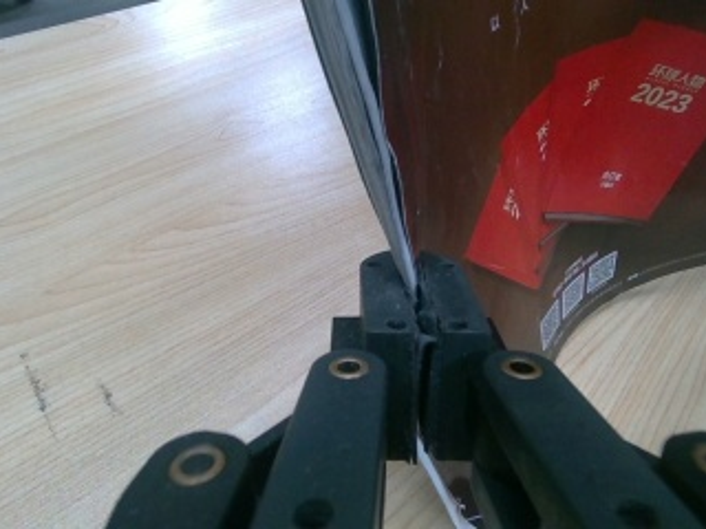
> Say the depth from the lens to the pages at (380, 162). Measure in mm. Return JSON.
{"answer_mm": 85}
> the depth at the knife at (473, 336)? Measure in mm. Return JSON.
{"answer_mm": null}
